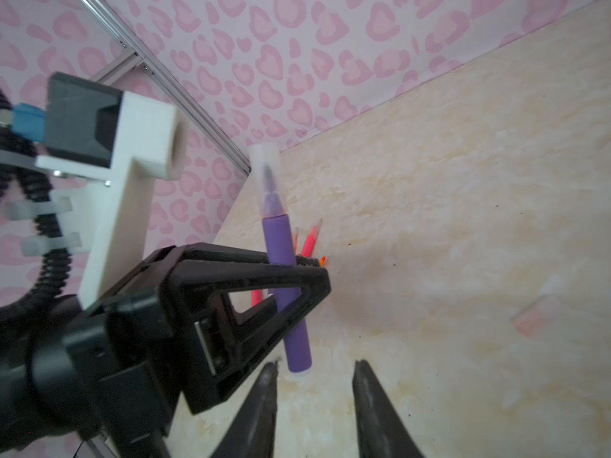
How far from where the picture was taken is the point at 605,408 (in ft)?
0.531

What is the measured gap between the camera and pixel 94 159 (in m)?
0.107

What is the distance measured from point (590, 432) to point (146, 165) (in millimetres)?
300

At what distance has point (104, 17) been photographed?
24.77 inches

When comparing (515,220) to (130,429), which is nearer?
(130,429)

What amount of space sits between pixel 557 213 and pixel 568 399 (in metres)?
0.155

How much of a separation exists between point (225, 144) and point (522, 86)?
2.460 feet

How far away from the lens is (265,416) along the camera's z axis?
0.074 meters

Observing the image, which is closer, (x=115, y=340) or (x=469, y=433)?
(x=115, y=340)

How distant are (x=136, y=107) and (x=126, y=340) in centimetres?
8.7

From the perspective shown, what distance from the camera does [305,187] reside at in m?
0.566

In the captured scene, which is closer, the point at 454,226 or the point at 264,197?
the point at 264,197

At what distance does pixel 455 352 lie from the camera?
230mm

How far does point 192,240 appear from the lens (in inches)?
29.52

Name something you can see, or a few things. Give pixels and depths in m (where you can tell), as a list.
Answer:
- purple pen (280, 245): 0.142 m
- faint clear cap (535, 317)
- clear pen cap (266, 174)

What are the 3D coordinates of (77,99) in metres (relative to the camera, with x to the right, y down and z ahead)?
(-0.089, -0.048, 0.103)

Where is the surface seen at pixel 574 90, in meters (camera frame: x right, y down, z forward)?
(0.330, -0.159, 0.303)

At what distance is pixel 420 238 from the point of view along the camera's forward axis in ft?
1.041
